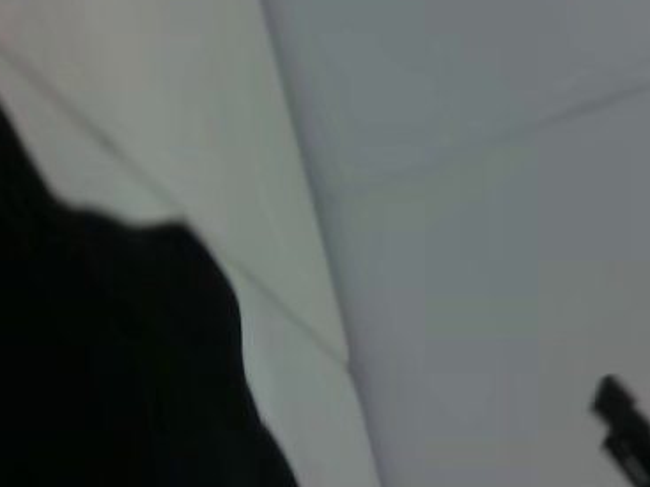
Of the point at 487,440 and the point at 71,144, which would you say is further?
the point at 487,440

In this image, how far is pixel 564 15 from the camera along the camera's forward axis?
1048mm

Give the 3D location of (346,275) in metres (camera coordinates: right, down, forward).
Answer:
(0.020, 0.030, 1.019)

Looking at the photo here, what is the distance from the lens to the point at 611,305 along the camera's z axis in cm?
94.2

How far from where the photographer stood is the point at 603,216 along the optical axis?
0.972m

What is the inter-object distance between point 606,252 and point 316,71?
1.149ft

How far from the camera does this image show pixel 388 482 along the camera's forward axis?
939mm

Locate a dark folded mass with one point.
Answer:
[66,411]

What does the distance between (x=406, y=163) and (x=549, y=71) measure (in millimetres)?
160

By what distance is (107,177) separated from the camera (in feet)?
1.738

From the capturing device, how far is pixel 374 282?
3.317ft

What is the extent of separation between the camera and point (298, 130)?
1090 millimetres

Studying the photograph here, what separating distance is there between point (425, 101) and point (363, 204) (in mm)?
120

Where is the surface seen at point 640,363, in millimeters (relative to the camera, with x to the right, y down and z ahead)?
(265, 101, 919)

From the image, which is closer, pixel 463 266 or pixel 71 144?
pixel 71 144

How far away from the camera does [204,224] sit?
67.0 centimetres

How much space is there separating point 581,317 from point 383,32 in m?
0.360

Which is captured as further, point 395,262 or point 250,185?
point 395,262
